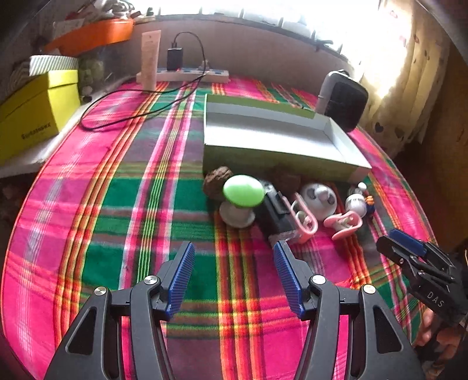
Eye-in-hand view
Operator: Which lies at a shorter distance from the camera: the pink clip at [347, 223] or the green knob at [242, 190]?
Robot: the green knob
Operator: From this photo, how wide is the green knob at [242, 190]? Measure in cm.
Robot: 3.3 cm
Operator: Estimate the camera's range to the box at [251, 136]. Measure in cm.
Robot: 24.6 cm
